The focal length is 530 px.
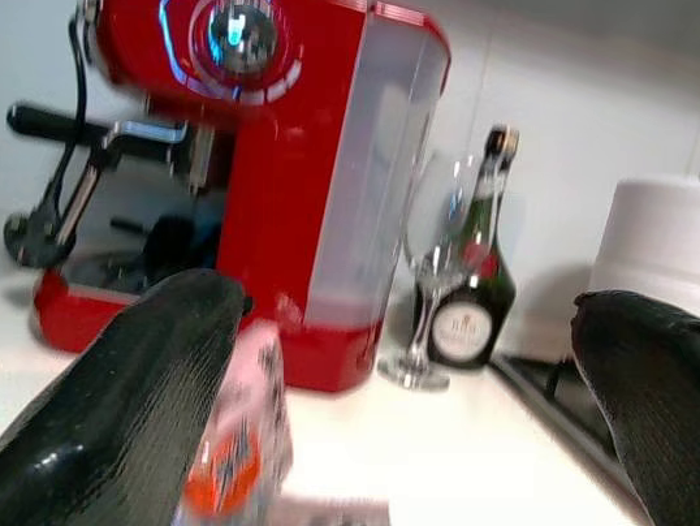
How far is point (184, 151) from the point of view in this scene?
1.336 ft

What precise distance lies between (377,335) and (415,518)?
0.192 metres

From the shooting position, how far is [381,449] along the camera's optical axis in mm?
317

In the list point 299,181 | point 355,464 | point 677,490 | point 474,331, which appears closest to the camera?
point 677,490

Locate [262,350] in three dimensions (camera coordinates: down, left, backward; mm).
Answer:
(28, 28, -168)

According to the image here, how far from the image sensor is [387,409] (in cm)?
38.0

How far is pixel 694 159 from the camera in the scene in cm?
63.4

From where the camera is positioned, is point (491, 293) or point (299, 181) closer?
point (299, 181)

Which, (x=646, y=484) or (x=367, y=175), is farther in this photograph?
(x=367, y=175)

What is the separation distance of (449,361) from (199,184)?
27.1 centimetres

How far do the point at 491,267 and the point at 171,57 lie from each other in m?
0.327

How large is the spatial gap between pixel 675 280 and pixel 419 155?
0.221 meters

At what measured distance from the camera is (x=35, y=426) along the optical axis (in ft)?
0.187

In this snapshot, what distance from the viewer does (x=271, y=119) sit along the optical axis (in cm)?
34.8

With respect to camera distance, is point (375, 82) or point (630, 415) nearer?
point (630, 415)

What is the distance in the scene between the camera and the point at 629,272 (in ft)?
1.415

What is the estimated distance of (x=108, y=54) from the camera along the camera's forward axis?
344 mm

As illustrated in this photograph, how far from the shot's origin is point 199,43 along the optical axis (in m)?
0.330

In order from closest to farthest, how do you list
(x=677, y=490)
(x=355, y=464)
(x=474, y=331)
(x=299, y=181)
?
1. (x=677, y=490)
2. (x=355, y=464)
3. (x=299, y=181)
4. (x=474, y=331)

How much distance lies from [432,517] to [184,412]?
0.211 meters

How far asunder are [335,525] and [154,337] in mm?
155

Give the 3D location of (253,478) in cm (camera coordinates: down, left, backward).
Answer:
(6.0, 2.7, -14.8)

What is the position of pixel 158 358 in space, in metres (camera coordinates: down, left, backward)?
(0.012, 0.024, -0.066)
